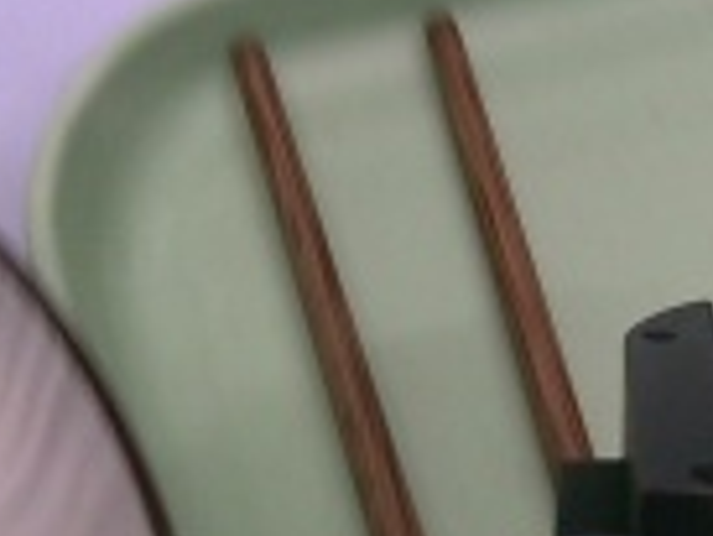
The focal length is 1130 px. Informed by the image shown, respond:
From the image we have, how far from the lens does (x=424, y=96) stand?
0.511 feet

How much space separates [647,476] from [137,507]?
0.048 metres

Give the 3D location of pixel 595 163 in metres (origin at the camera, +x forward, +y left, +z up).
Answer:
(0.150, -0.032, 0.014)

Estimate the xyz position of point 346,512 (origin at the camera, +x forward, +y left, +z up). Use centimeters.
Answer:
(13.0, 0.1, -2.8)

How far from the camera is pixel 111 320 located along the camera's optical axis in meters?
0.138

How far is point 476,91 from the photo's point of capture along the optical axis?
6.07 inches

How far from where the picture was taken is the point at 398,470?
0.427 feet

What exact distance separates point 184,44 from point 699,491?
0.102 meters

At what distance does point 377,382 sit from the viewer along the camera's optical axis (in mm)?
137

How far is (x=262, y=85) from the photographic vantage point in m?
0.154

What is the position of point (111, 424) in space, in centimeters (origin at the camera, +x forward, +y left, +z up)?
(10.6, 2.1, -1.4)

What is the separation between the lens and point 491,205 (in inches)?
5.73

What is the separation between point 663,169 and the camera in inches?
5.86

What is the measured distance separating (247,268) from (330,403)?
0.067 feet

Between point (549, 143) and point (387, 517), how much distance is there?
56 millimetres

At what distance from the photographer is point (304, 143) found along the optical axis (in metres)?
0.153
